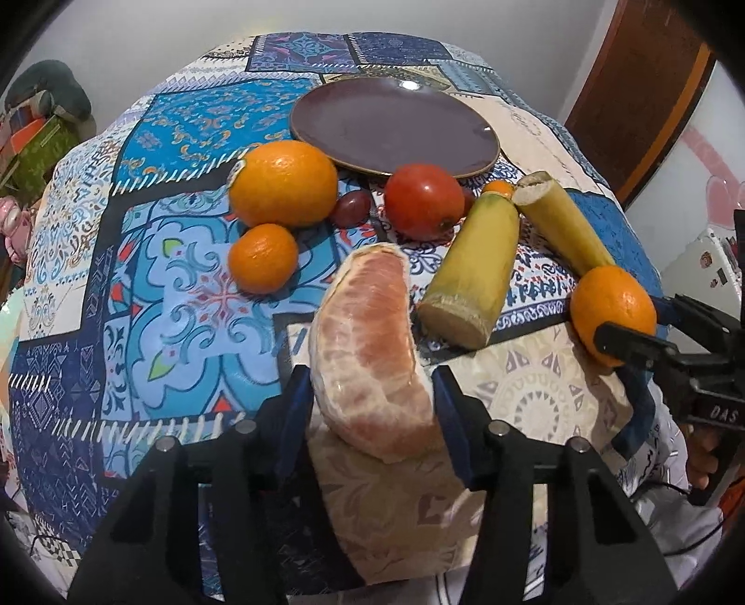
**If paper is unrolled rightward across the image from beyond both, which of the red tomato @ x=424, y=200 or the small mandarin @ x=263, y=258 vanishes under it second?**
The red tomato.

**Reading the scene left to right like a line of text, which comes first, the red tomato @ x=424, y=200 or the small mandarin @ x=263, y=258?**
The small mandarin.

**Would `dist(the grape @ x=352, y=209) > dist(the peeled pomelo wedge)` evaluate to true, with dist measured from the camera?**
Yes.

**If the true camera distance of the peeled pomelo wedge were mistakenly recorded as the distance of the grape @ x=352, y=209, would the recorded value for the grape @ x=352, y=209 be too low or too high?**
Too low.

